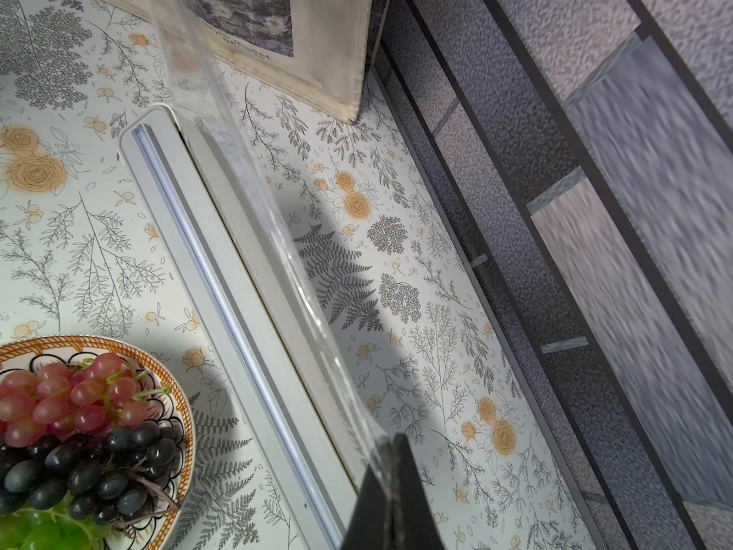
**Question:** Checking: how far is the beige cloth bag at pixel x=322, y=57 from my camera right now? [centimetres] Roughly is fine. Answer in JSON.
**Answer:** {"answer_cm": 42}

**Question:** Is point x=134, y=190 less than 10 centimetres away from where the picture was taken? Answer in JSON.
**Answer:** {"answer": false}

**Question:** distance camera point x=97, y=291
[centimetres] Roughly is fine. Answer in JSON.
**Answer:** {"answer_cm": 32}

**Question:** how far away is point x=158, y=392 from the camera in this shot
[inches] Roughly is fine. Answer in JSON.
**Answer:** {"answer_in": 11}

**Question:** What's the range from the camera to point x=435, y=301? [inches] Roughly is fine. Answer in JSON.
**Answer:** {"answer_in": 17}

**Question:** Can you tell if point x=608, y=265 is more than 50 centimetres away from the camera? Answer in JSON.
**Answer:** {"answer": false}

